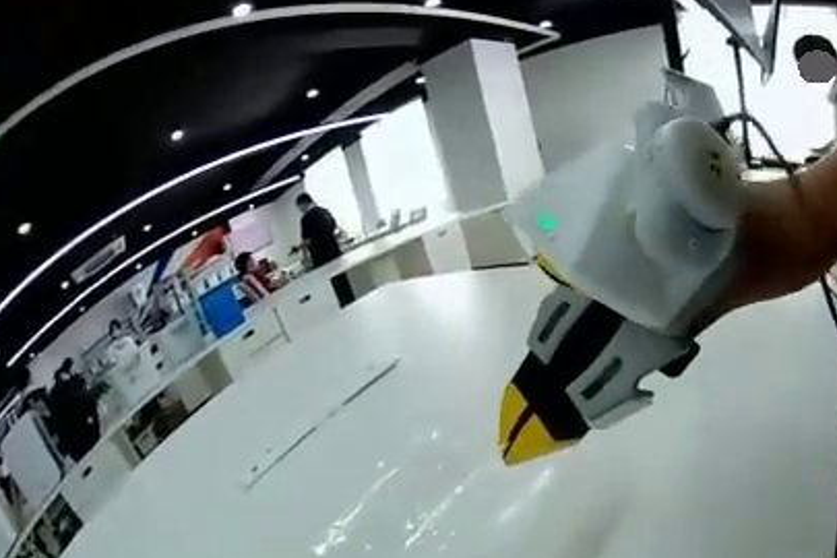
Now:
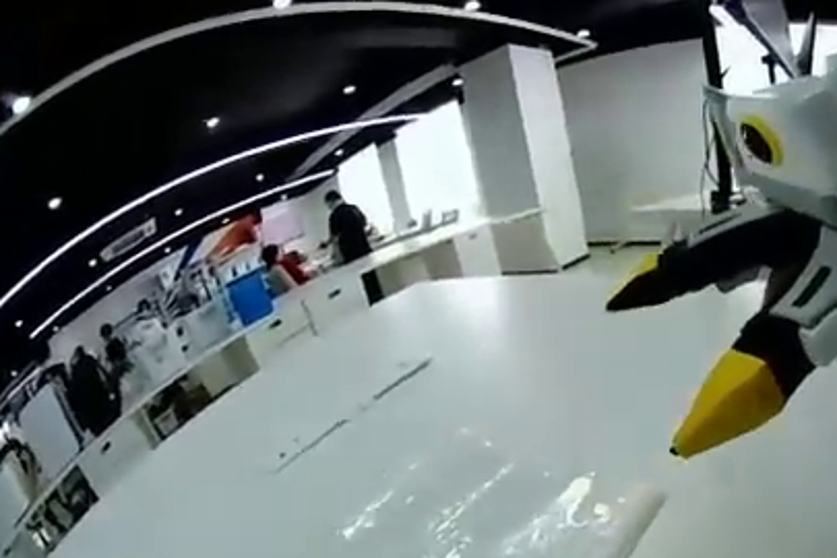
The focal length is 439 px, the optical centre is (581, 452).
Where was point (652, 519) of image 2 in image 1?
[626, 511]
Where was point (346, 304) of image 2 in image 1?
[317, 309]
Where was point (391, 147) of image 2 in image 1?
[357, 149]
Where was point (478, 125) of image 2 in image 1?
[443, 121]
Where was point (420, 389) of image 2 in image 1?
[391, 392]
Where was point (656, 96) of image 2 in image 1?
[620, 83]
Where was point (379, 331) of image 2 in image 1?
[350, 334]
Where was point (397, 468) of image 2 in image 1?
[371, 473]
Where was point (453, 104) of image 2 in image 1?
[417, 102]
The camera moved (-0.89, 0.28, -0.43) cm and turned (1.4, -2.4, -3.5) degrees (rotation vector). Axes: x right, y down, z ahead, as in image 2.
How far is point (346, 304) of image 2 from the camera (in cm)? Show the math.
Same point in image 1: (317, 309)
Lens distortion: too large to triangulate
Estimated depth ≈ 220.7 cm
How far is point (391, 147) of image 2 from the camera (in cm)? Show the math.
Same point in image 1: (357, 149)
Lens distortion: too large to triangulate
Estimated depth ≈ 483.8 cm
